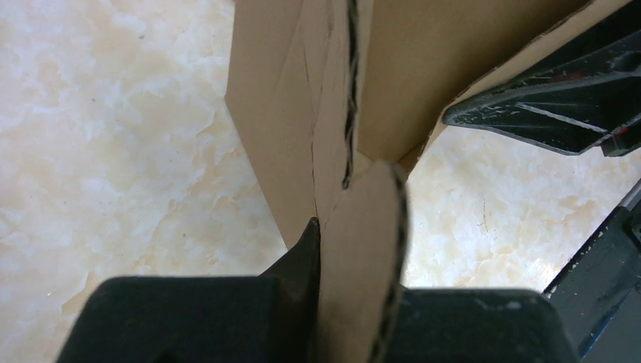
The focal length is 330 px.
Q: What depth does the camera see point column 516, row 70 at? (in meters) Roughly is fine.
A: Roughly 0.17 meters
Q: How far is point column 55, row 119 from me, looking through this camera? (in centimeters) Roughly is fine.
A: Roughly 24 centimeters
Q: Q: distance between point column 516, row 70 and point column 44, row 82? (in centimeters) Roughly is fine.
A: Roughly 32 centimeters
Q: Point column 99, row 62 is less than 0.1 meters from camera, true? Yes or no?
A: No
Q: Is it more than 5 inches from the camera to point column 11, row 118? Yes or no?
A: Yes
